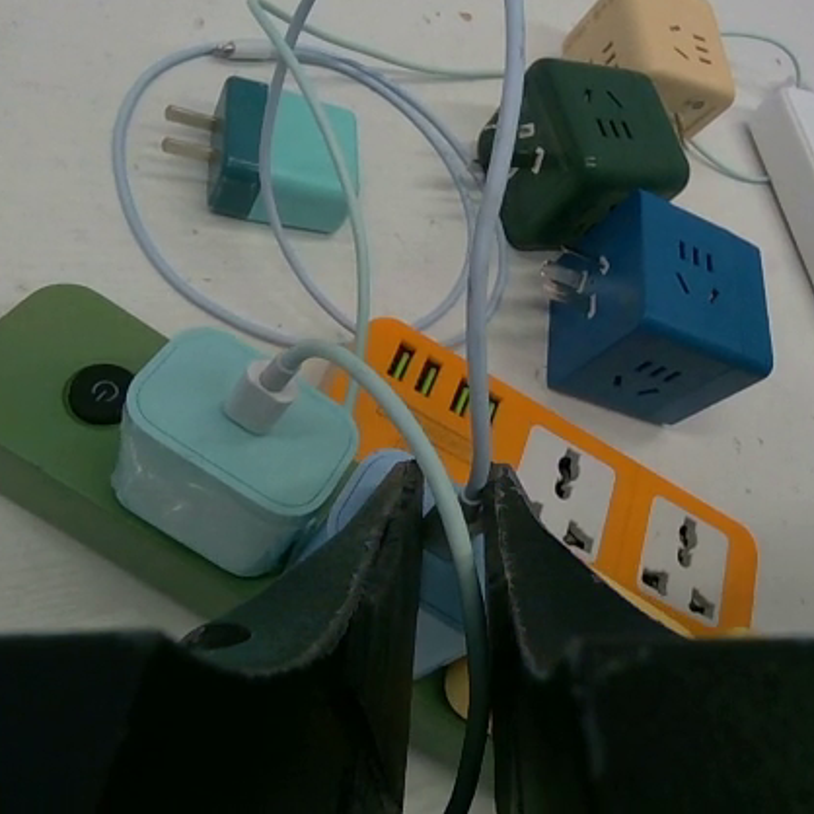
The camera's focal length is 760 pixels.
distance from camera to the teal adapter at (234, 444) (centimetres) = 14.7
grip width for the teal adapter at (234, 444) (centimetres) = 4.3
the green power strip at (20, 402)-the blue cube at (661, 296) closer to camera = green power strip
